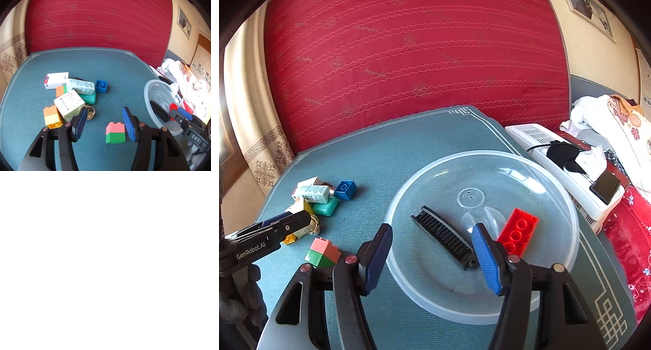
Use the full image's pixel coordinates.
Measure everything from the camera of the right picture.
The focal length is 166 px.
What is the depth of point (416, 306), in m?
0.135
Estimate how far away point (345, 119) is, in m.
0.600
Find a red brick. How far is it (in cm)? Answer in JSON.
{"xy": [517, 232], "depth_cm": 15.1}
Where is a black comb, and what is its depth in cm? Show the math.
Pixel: (444, 237)
Opposite edges: (441, 245), (456, 229)
Apparent span = sqrt((456 - 441)^2 + (245 - 229)^2) = 22 px
Real span ≈ 2.4 cm
Depth = focal length * real span / apparent span = 166 * 2.4 / 22 = 18.1 cm
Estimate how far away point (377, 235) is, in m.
0.099
